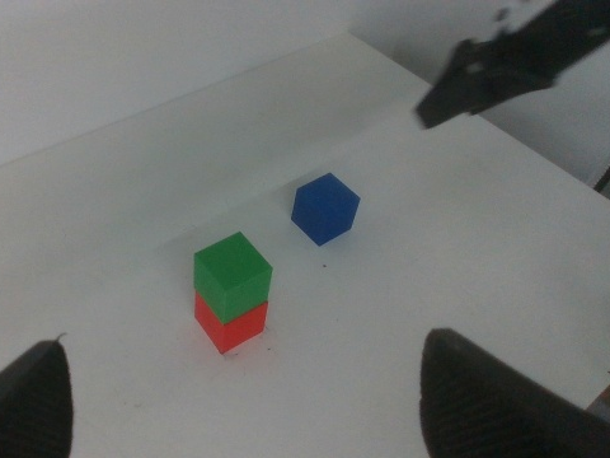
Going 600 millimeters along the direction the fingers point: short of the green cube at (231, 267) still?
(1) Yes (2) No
2
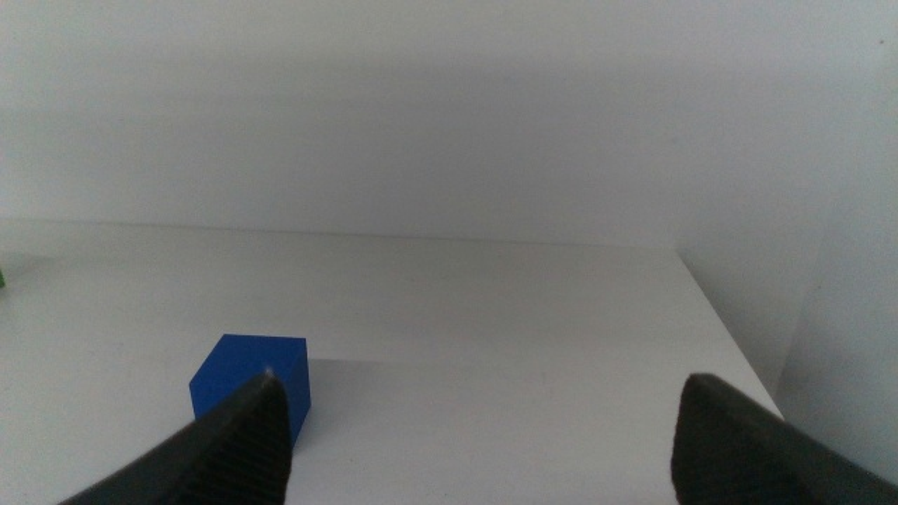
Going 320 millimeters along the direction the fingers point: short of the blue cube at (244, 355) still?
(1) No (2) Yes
1
